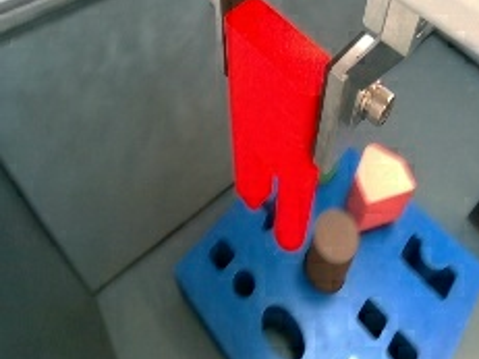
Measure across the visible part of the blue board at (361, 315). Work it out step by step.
Actual span ~ 25.3 cm
Opposite edges: (199, 314), (467, 317)
Span in pixels = sqrt((467 - 199)**2 + (317 - 314)**2) = 268 px
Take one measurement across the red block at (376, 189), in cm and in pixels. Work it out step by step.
Actual span ~ 5.2 cm
Opposite edges: (355, 182), (406, 199)
Span in pixels = sqrt((406 - 355)**2 + (199 - 182)**2) = 54 px
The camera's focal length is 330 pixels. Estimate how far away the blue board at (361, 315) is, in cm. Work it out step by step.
Distance from the camera = focal length * actual span / span in pixels = 330 * 25.3 / 268 = 31.2 cm
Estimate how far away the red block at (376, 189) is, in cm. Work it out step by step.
Distance from the camera = focal length * actual span / span in pixels = 330 * 5.2 / 54 = 31.8 cm
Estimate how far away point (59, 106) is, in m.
0.33
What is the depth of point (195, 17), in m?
0.39
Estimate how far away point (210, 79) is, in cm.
40.1
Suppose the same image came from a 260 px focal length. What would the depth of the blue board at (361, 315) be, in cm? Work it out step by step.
Distance from the camera = focal length * actual span / span in pixels = 260 * 25.3 / 268 = 24.5 cm
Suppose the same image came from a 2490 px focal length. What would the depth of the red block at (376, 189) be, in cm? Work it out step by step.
Distance from the camera = focal length * actual span / span in pixels = 2490 * 5.2 / 54 = 239.8 cm
